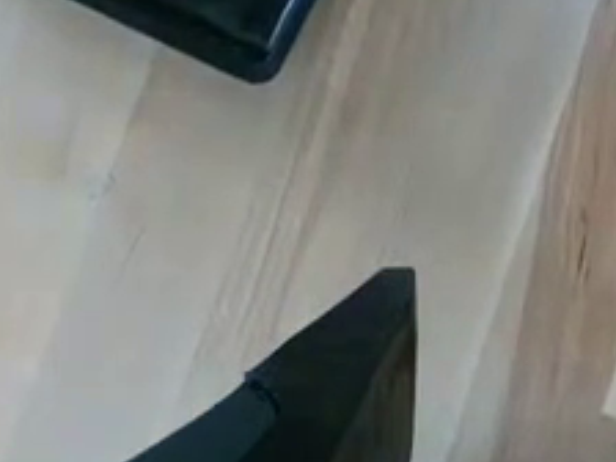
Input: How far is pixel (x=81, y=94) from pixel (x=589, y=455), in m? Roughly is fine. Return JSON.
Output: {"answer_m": 0.21}
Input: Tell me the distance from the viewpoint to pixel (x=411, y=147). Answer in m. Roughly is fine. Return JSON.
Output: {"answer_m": 0.30}
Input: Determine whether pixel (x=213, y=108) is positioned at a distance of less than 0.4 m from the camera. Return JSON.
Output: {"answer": true}
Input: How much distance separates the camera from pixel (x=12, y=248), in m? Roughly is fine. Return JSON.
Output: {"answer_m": 0.32}
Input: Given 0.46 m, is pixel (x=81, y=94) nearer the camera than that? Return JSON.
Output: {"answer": true}
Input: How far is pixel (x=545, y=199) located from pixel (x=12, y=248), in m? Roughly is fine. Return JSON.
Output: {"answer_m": 0.18}
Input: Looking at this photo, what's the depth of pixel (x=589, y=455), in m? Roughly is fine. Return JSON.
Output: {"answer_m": 0.30}
